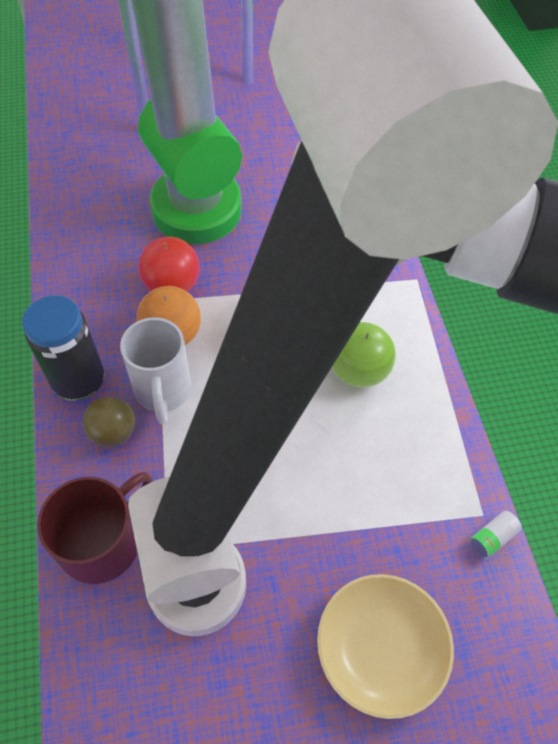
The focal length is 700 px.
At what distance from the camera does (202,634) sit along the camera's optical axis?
0.685m

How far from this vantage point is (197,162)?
834 mm

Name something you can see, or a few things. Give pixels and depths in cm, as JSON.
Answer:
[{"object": "battery", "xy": [495, 534], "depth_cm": 72.5}, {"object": "bowl", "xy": [385, 646], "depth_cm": 68.7}]

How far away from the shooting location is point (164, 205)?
93.6cm

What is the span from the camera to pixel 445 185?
0.233 metres

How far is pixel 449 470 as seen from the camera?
2.586ft

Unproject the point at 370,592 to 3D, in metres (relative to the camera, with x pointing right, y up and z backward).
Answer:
(0.093, -0.222, -0.704)

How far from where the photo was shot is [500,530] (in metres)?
0.727

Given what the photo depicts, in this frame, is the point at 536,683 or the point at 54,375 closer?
the point at 536,683

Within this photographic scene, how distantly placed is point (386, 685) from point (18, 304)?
5.543 ft

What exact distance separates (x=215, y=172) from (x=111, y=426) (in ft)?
1.116

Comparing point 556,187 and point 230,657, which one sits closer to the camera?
point 556,187

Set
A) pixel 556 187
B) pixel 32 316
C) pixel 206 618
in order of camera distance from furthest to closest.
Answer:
pixel 32 316 → pixel 206 618 → pixel 556 187

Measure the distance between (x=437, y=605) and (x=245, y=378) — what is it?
0.438 metres

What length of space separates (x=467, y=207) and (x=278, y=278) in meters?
0.087

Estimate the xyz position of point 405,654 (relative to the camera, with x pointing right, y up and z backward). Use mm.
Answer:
(123, -276, -684)

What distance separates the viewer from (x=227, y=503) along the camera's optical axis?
0.459 metres

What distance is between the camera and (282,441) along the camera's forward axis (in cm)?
41.0
